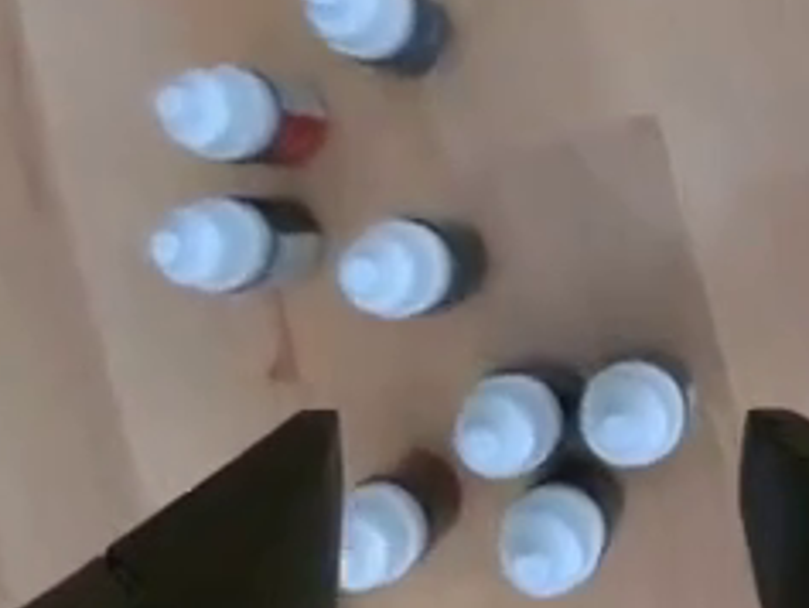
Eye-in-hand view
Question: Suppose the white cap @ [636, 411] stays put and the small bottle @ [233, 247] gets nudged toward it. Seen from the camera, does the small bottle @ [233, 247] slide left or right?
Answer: right

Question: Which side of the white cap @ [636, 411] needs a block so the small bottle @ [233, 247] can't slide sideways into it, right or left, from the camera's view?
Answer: left

